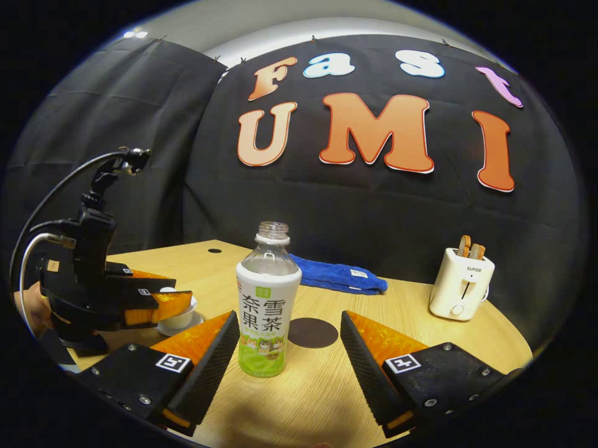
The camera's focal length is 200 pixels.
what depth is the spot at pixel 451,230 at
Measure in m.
0.422
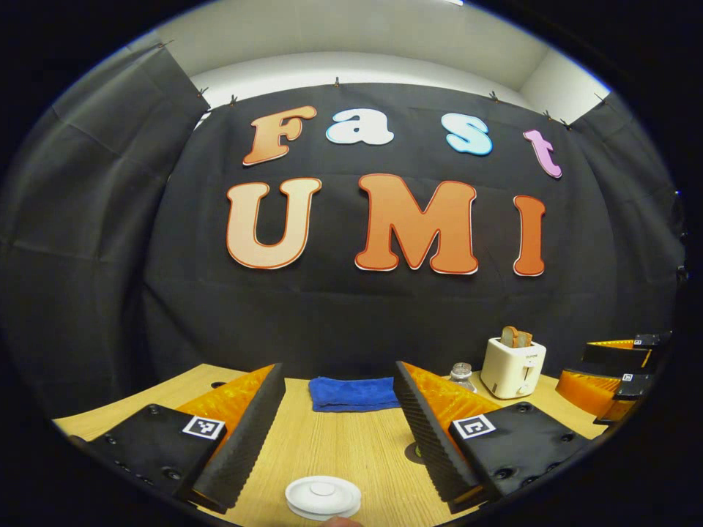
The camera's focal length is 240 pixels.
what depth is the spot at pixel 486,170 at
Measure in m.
0.653
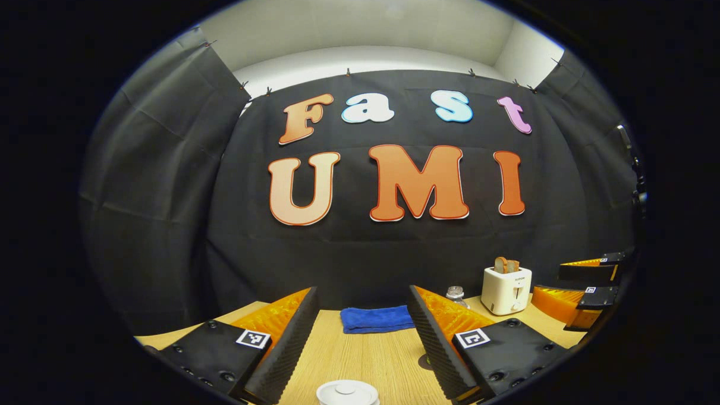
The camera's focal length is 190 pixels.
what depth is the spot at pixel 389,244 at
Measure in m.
0.649
